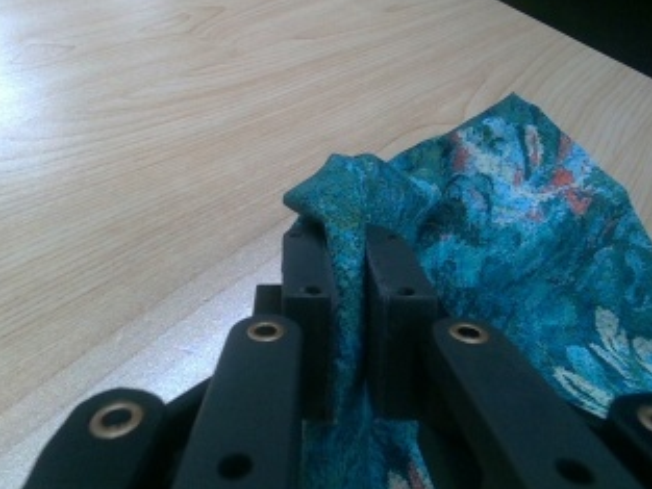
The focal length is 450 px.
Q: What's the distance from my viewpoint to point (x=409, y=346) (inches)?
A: 3.1 inches
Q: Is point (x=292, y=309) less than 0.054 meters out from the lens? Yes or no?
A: no
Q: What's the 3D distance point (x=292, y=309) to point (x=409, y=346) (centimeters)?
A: 2.1 centimeters
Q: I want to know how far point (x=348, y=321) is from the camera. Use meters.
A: 0.090 meters
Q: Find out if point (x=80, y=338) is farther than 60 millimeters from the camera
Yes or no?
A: yes
